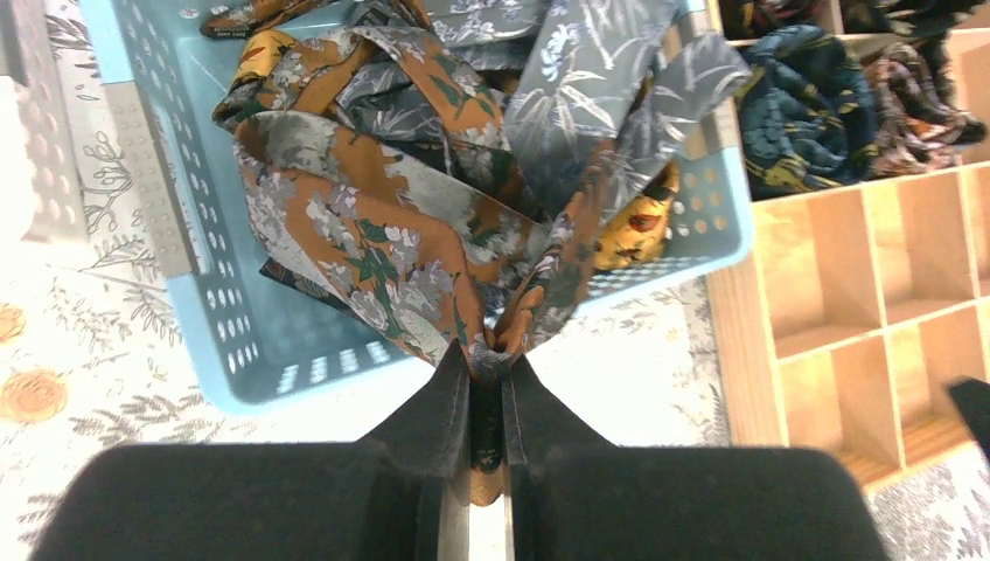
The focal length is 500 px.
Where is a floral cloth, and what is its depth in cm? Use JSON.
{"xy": [929, 129], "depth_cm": 37.0}
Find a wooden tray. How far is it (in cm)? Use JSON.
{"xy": [850, 306], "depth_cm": 40.1}
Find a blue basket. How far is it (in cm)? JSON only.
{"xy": [277, 347], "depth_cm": 28.6}
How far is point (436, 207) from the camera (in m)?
0.239
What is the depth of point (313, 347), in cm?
29.2
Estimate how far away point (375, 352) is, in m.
0.263
